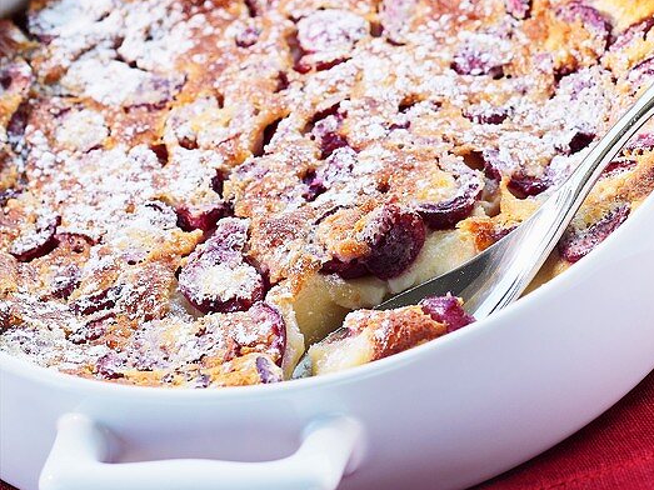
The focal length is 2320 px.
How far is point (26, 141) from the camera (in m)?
0.705
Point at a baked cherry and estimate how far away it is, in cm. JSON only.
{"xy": [384, 244], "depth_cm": 64.5}
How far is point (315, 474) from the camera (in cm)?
56.3
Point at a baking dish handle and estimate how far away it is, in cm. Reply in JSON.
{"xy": [195, 476], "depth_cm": 56.4}
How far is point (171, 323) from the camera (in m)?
0.642
